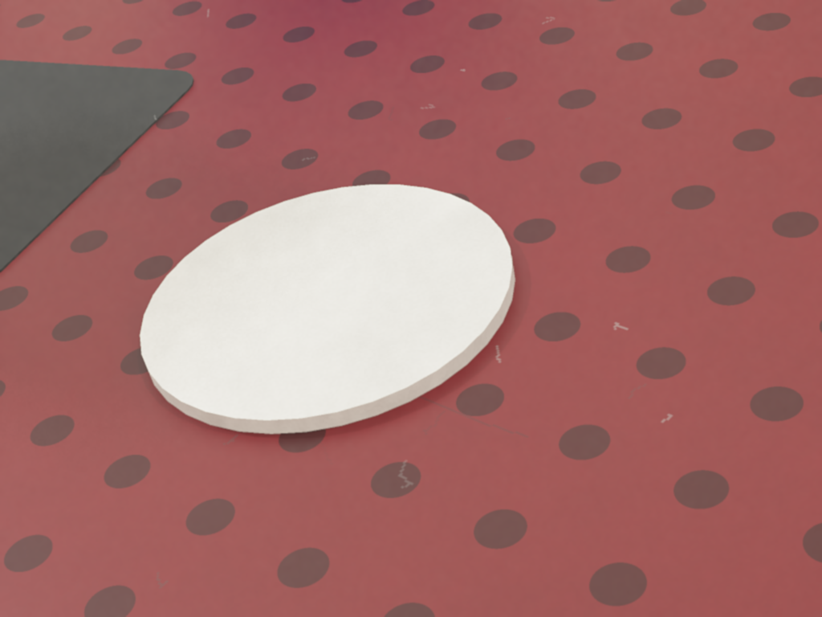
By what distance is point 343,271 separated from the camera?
370 mm

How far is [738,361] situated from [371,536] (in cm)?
8.6

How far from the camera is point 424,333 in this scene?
344 mm

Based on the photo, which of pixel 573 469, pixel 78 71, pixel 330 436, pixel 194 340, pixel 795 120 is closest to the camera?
pixel 573 469

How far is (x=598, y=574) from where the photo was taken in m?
0.281

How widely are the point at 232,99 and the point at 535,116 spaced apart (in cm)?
10.0

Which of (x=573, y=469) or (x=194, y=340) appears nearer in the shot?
(x=573, y=469)

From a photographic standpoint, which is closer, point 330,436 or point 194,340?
point 330,436

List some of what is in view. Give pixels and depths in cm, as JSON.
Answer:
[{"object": "coaster", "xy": [327, 308], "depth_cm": 35.9}]

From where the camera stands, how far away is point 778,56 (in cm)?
41.6

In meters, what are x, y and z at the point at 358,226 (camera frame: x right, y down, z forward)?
(-0.013, -0.021, 0.384)

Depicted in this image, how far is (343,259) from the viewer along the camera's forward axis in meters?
0.374

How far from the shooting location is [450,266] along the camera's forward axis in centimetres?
36.2

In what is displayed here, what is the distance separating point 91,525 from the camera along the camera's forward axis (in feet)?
1.055

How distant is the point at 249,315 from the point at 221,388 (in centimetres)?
2.7

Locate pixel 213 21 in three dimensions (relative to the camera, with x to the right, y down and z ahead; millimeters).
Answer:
(-67, -97, 512)

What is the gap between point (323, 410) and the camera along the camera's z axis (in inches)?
12.96

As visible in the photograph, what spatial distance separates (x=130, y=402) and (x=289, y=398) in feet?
0.138
